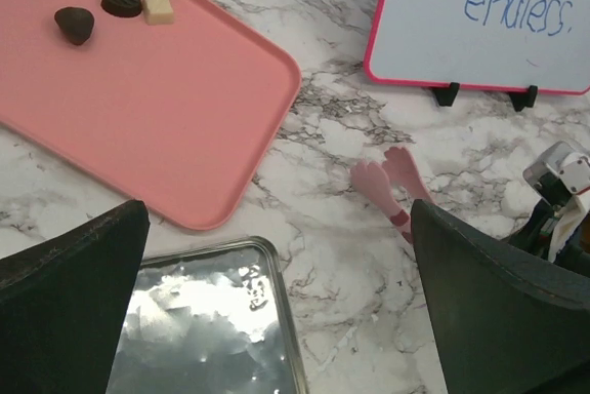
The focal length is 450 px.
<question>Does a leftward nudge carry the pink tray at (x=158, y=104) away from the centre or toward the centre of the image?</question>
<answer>away from the centre</answer>
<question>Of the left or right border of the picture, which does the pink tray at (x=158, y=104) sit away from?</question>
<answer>right</answer>
